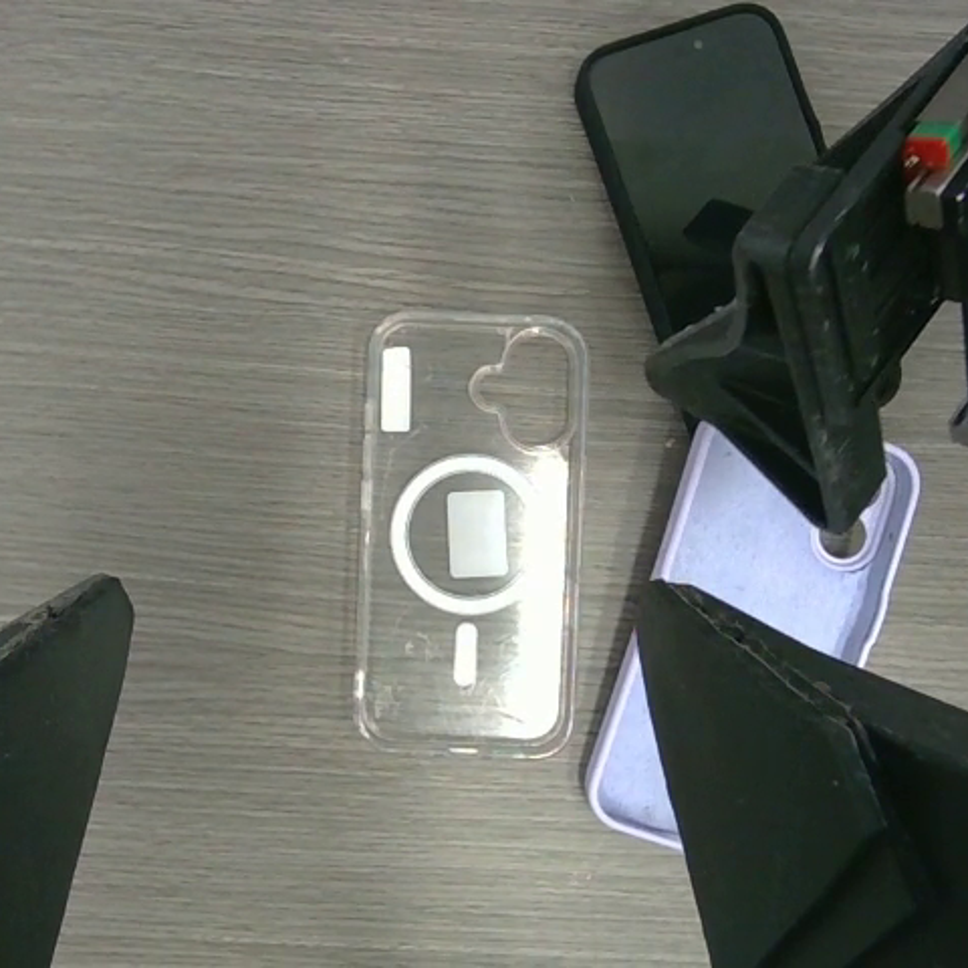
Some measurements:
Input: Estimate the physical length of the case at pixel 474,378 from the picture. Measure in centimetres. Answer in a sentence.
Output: Measured along its longest side, the case at pixel 474,378 is about 15.3 cm.
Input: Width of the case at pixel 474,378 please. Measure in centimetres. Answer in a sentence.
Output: The span of the case at pixel 474,378 from edge to edge is 7.6 cm.
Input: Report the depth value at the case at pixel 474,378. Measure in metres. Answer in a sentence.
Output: The depth of the case at pixel 474,378 is 0.308 m.
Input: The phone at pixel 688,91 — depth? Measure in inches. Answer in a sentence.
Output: From the lens, the phone at pixel 688,91 is about 12.0 in away.
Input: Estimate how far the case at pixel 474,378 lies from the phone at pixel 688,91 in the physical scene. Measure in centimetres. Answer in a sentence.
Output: Measured point to point, the phone at pixel 688,91 and the case at pixel 474,378 are 12.5 cm apart.
